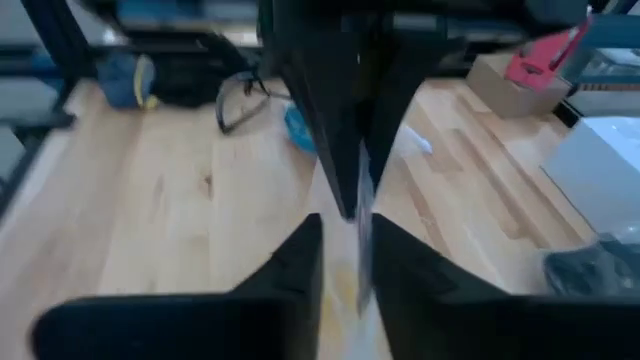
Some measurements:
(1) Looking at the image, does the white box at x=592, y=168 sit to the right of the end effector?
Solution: yes
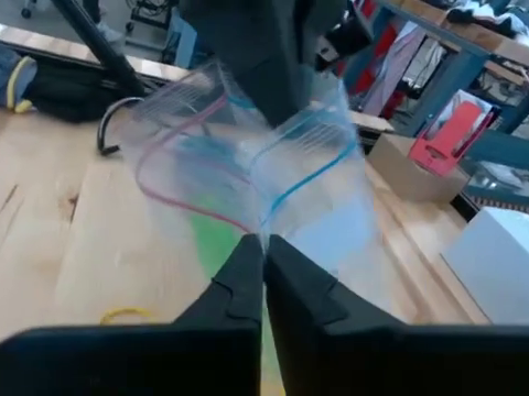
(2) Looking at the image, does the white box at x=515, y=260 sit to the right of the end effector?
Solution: yes
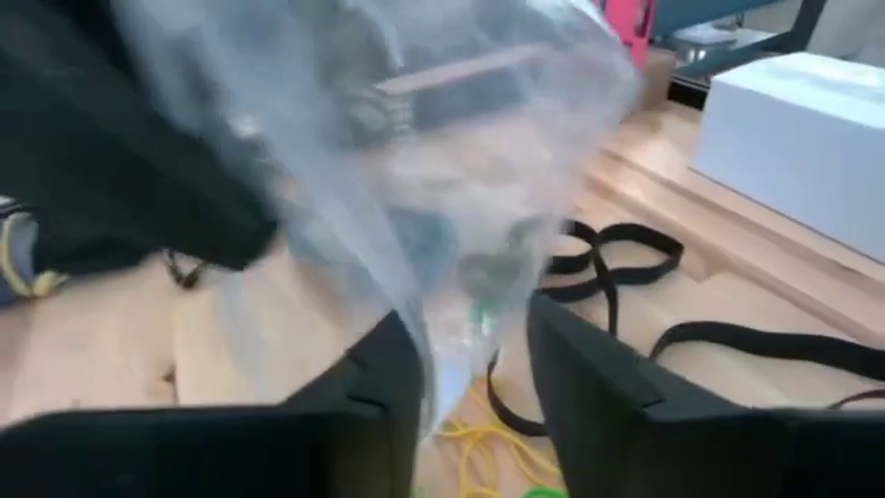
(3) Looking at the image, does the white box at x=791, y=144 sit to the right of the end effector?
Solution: yes
